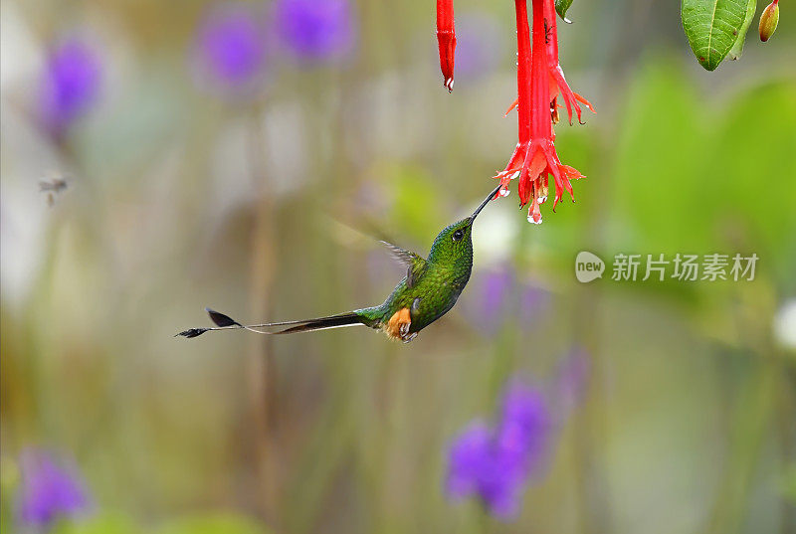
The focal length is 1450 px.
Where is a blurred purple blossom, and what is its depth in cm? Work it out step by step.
Pixel: (502, 452)
Edge pixels: (461, 498), (540, 391)
Span in the image = sqrt((540 - 461)^2 + (498 - 391)^2) = 133 px
True span ≈ 6.9 cm
Distance from the camera = focal length * true span / span in the image = 1450 * 6.9 / 133 = 75.2 cm
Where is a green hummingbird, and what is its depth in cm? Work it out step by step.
Pixel: (406, 296)
Edge pixels: (179, 335), (472, 264)
Span in the image = sqrt((472 - 179)^2 + (335 - 264)^2) = 301 px
True span ≈ 9.9 cm
Distance from the camera = focal length * true span / span in the image = 1450 * 9.9 / 301 = 47.7 cm
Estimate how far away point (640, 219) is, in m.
0.69
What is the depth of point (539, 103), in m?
0.42
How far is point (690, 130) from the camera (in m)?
0.71
